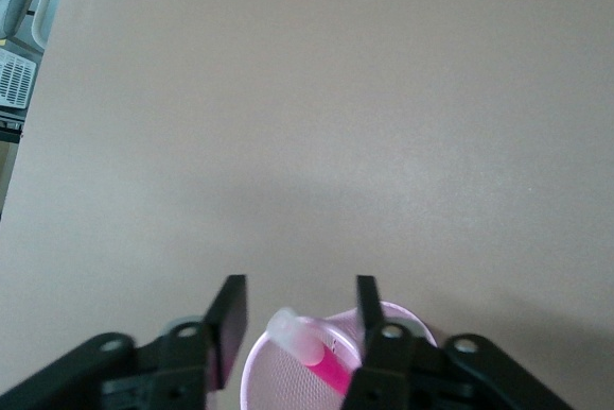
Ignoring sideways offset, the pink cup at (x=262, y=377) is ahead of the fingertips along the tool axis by 75 mm.
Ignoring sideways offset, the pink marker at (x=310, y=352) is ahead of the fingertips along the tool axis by 44 mm.
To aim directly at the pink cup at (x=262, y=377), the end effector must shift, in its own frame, down.
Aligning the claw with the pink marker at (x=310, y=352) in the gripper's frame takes 2 mm to the right and 41 mm down.
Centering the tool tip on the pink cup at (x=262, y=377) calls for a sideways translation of 28 mm to the left.
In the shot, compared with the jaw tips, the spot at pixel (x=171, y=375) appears lower.
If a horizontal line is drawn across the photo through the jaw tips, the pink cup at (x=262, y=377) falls below it.
